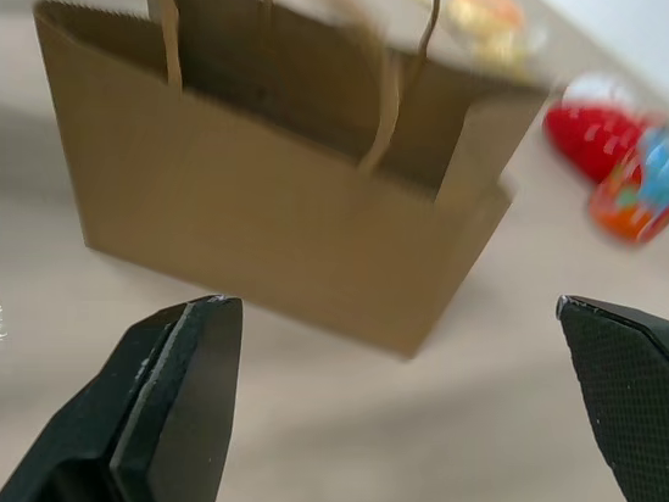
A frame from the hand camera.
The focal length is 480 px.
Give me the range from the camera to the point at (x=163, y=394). 6.2 cm
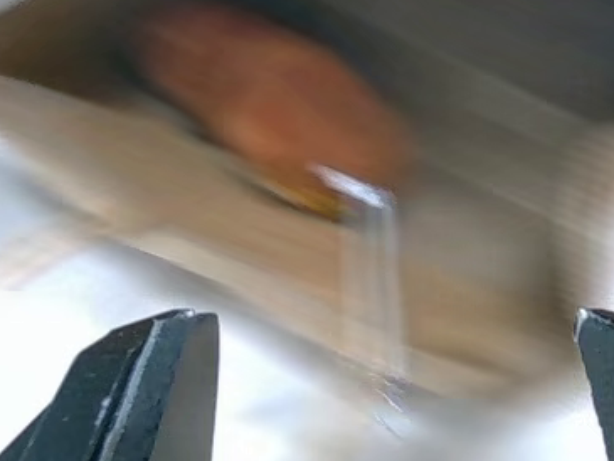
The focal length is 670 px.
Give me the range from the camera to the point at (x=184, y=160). 19.6 cm
